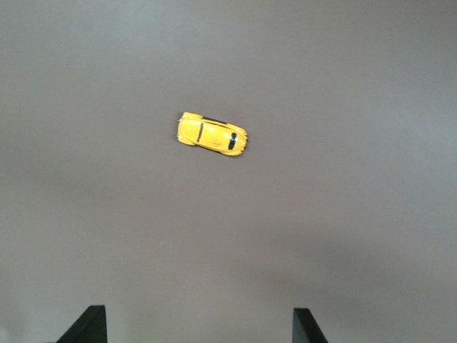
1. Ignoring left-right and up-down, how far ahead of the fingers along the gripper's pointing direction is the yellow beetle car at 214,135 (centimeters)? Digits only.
32.5
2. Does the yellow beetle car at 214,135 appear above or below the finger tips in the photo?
above
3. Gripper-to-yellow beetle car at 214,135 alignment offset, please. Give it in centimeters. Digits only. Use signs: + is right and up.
(0.2, 11.7)
